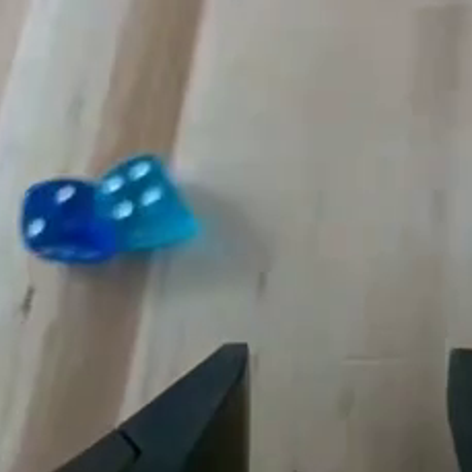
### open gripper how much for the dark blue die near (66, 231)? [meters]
Around 0.017 m across.

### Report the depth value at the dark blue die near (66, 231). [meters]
Depth: 0.128 m.

